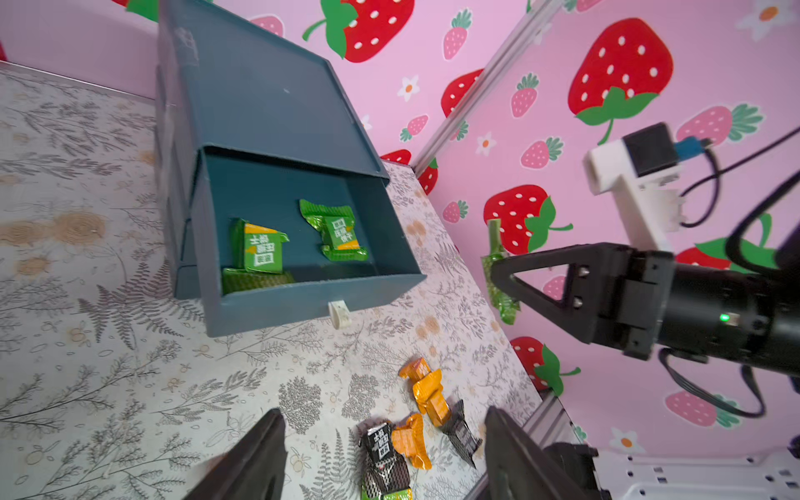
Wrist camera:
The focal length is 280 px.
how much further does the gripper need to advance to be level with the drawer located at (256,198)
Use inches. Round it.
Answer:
8 in along the approach axis.
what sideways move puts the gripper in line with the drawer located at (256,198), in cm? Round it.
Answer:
13 cm left or so.
